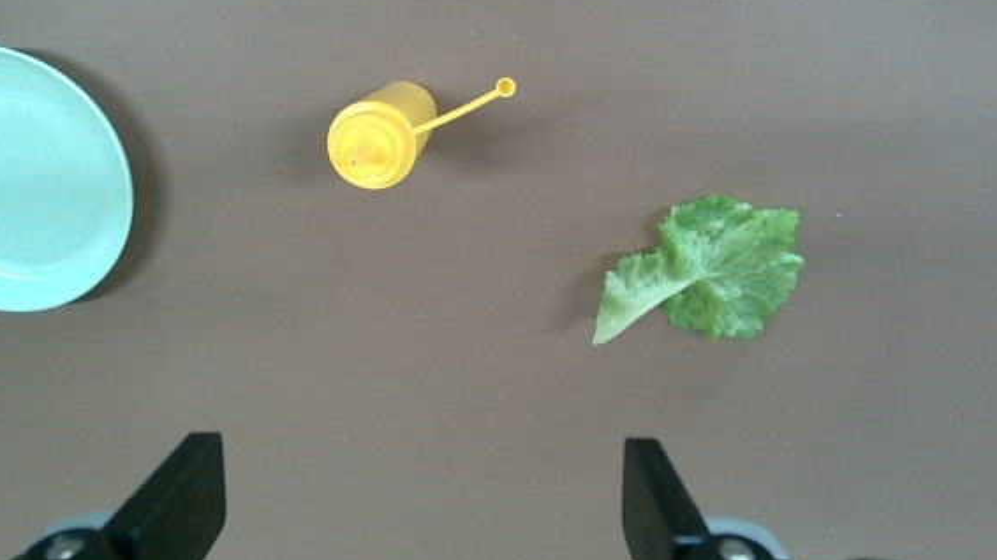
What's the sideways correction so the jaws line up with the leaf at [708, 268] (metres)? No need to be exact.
Maybe 0.19 m to the right.

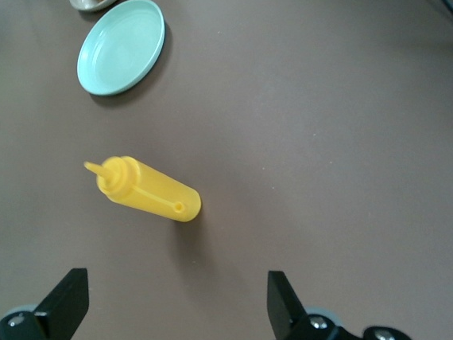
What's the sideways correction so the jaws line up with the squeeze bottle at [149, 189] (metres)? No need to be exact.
Maybe 0.04 m to the left.

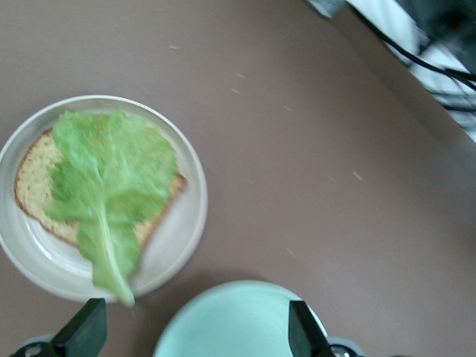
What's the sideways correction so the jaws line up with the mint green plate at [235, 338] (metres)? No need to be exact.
Maybe 0.03 m to the right.

